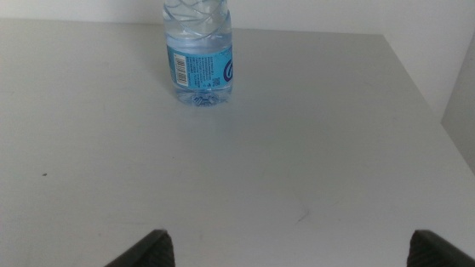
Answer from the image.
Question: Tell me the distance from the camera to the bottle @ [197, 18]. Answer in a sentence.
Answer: The bottle @ [197, 18] has a depth from the camera of 365 mm.

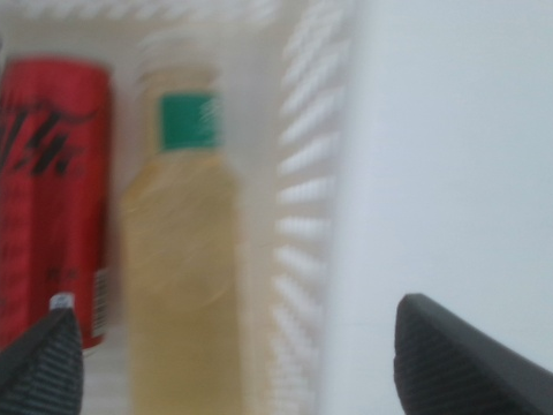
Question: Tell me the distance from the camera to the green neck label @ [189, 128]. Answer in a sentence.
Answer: The green neck label @ [189, 128] has a depth from the camera of 239 mm.

